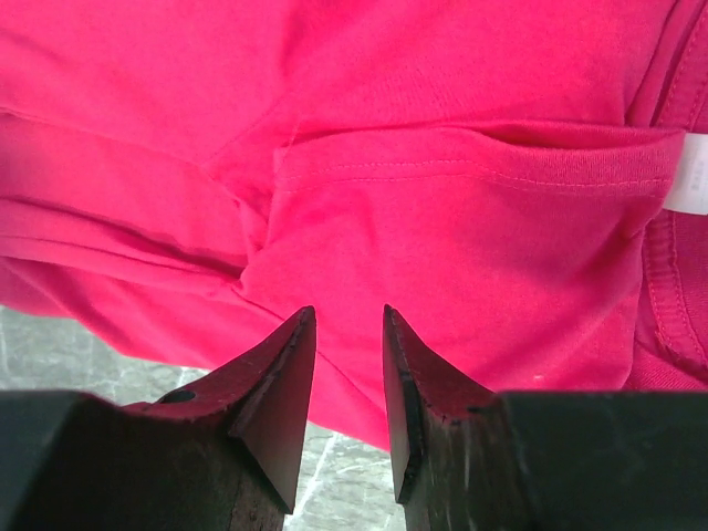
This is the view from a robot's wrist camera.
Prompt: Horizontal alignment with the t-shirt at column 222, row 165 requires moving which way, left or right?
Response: From what I can see, left.

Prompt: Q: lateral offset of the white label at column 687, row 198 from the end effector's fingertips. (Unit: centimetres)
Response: About 11.3 centimetres right.

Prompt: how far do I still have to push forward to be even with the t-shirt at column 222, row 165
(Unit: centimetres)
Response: 8.1 centimetres or so.

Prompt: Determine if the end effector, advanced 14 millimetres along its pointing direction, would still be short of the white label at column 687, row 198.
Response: Yes.

